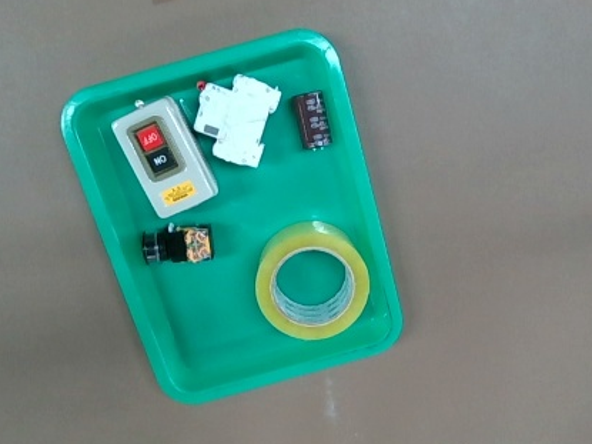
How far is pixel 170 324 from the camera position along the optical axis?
0.589 meters

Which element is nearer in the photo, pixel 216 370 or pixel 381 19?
pixel 381 19

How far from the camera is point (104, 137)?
1.778ft

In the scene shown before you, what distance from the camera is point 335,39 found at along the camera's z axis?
1.744ft

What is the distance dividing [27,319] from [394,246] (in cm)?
39.3

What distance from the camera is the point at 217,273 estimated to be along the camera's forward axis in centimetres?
57.9

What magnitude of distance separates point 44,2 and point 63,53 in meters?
0.046

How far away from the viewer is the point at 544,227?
0.579m

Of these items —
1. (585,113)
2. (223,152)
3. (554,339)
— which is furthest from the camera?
(554,339)

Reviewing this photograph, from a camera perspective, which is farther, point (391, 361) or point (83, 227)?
point (391, 361)

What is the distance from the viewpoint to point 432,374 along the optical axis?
0.613m

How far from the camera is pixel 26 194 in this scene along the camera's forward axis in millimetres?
555

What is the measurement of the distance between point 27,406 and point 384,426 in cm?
40.0

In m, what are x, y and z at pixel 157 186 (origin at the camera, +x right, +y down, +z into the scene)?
(-0.125, -0.032, 0.507)

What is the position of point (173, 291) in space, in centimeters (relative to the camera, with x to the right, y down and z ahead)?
(-12.8, 7.4, 58.2)

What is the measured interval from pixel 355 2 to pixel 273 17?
7.9 centimetres

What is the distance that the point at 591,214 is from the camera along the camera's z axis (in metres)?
0.577

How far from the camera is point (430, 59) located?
0.538 metres

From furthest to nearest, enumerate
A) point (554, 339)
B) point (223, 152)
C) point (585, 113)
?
point (554, 339)
point (585, 113)
point (223, 152)

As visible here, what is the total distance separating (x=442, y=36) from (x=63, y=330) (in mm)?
488

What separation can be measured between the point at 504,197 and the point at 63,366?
503mm

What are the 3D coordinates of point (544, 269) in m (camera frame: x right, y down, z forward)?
(0.270, 0.051, 0.589)

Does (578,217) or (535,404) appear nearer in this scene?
(578,217)
